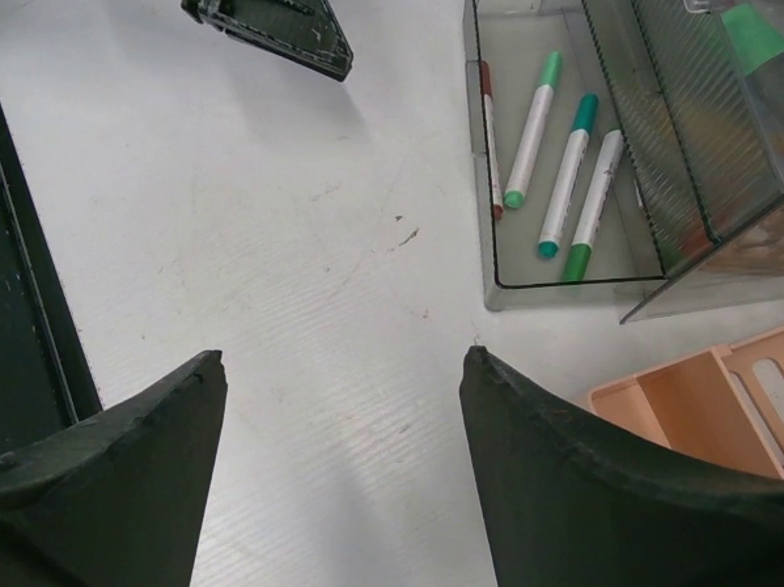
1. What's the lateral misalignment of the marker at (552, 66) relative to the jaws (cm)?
Right 15.0 cm
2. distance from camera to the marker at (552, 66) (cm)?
40.7 cm
